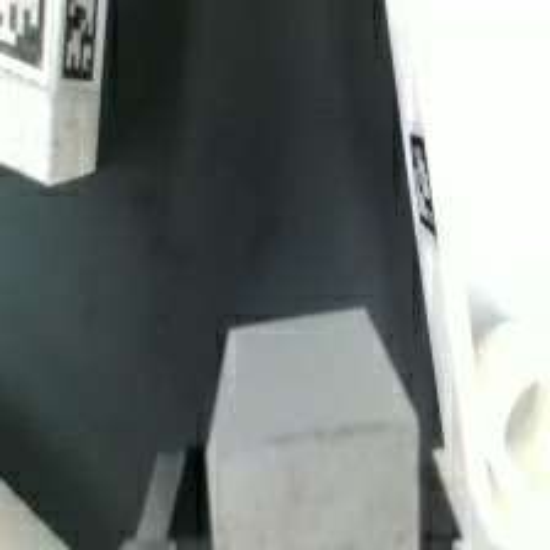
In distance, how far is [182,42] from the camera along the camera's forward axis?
15.6 cm

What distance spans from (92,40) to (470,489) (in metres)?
0.169

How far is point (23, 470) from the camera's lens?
0.614ft

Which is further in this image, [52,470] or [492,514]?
[52,470]

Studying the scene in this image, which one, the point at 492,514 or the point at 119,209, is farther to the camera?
the point at 119,209

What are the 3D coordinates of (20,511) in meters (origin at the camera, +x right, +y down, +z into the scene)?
(-0.126, 0.066, 0.189)

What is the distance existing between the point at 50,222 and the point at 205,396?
0.080 metres

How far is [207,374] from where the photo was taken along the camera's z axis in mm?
173

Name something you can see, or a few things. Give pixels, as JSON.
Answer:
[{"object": "leg", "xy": [295, 394]}]

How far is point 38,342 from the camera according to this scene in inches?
7.00

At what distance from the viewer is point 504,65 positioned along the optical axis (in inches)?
5.79

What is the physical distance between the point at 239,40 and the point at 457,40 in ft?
0.274

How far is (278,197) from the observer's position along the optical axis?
0.161 metres

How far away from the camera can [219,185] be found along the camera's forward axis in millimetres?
162

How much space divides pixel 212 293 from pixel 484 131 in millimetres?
116

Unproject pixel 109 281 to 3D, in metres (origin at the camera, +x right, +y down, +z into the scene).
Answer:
(-0.075, 0.003, 0.171)

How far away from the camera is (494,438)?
13.5 centimetres

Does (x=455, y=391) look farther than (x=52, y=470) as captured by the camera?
No
